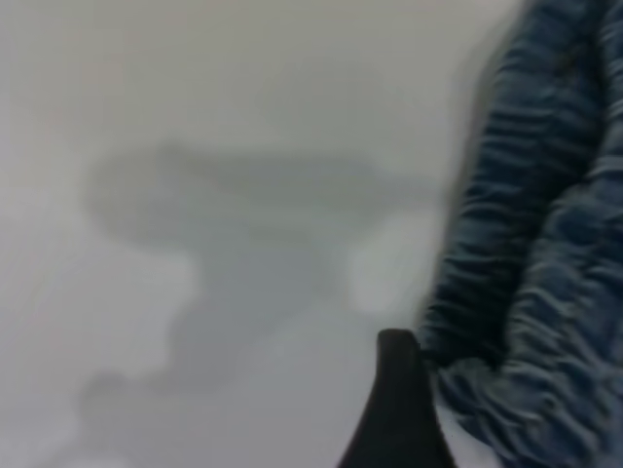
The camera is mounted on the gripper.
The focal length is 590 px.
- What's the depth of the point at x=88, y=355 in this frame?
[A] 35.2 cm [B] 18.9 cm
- [B]
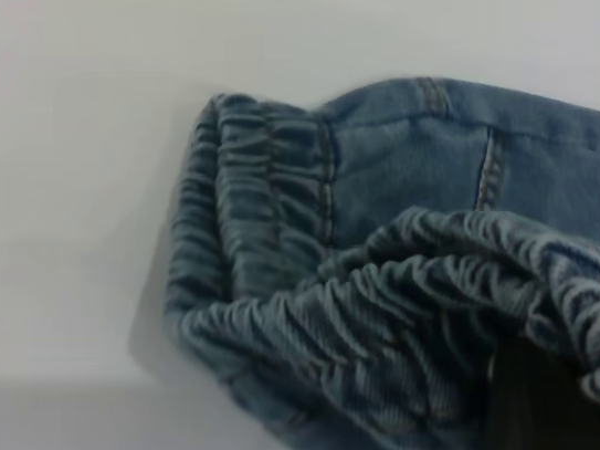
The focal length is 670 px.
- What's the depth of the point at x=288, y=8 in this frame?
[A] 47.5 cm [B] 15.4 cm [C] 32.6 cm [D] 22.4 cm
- [C]
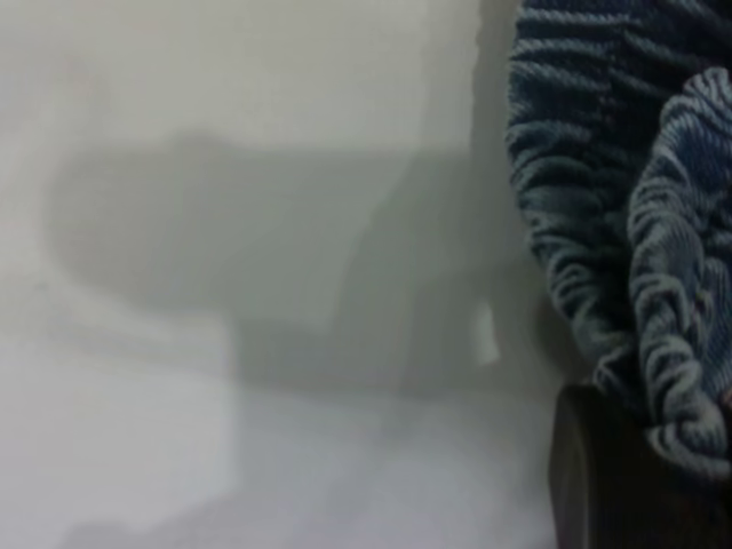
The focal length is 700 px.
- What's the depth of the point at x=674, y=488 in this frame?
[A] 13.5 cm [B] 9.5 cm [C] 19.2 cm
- [B]
